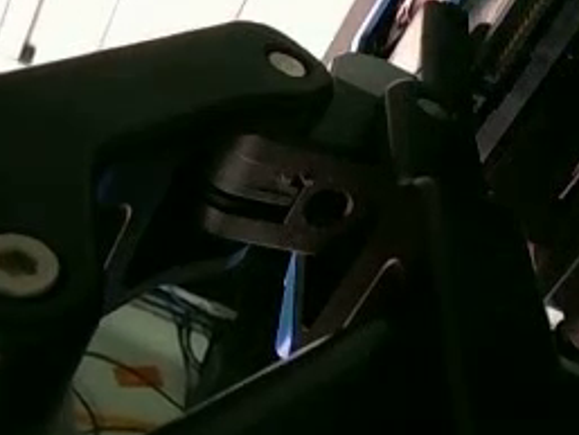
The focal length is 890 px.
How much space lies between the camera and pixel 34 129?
8.9 centimetres

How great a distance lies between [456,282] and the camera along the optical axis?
0.087m

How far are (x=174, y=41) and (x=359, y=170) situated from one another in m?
0.027

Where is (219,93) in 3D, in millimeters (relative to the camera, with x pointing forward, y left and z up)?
(103, 8, 14)

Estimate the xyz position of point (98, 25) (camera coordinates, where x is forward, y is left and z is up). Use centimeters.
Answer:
(53.6, 10.9, 11.2)

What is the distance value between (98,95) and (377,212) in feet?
0.128

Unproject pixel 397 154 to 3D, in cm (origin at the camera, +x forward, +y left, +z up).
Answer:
(10.7, -1.3, 0.8)

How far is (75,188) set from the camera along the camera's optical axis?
85 millimetres

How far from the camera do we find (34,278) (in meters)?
0.076

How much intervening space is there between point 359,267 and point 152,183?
0.026 meters

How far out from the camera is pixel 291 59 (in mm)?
113

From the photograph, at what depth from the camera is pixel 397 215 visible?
10.0cm

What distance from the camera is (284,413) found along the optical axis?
0.075 m

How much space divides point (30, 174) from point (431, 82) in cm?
5.9

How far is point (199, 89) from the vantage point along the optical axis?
10.2 cm

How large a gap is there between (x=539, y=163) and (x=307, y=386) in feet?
0.242

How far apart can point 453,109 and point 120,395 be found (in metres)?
1.721

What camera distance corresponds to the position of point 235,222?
11.1 centimetres
